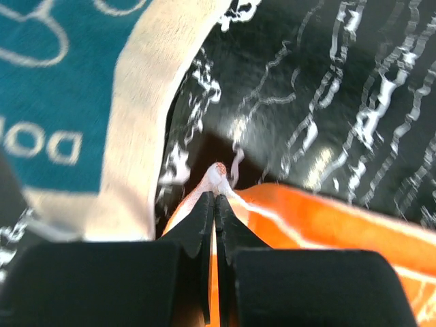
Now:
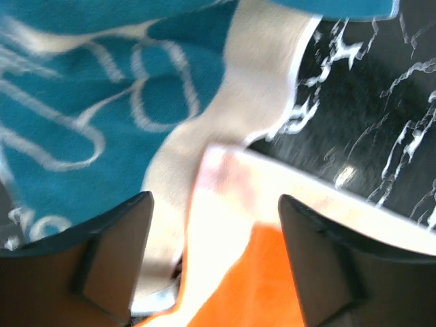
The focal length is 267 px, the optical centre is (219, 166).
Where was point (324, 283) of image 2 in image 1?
on the gripper
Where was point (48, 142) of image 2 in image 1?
[11, 38]
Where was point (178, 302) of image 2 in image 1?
hidden
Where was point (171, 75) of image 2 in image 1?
out of view
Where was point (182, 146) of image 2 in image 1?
[145, 41]
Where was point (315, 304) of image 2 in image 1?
on the gripper
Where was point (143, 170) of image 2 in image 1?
[111, 71]
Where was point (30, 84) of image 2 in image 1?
out of view
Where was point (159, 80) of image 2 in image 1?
out of view
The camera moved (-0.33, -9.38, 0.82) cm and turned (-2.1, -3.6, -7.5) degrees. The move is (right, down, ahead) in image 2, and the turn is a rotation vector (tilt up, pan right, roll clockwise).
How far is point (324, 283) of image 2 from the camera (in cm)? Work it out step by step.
Match in image 1: it moves with the camera, so can't triangulate
Depth ≈ 8.7 cm
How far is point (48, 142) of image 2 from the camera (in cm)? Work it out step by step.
Match in image 1: (11, 38)
Lens distortion: small
Corrected for the turn = (11, 38) rotated by (2.1, 3.6, 7.5) degrees = (51, 7)
Disparity in y = 7 - 142 = -135 px
Pixels from centre = 7 - 166 = -159 px
Depth = (focal length × move down - pixels from centre × move ahead) / disparity = (267 × (-9.38) - (-159) × 0.82) / (-135) = (-2504.46 - (-130.38)) / (-135) = -2374.08 / (-135) = 17.6 cm
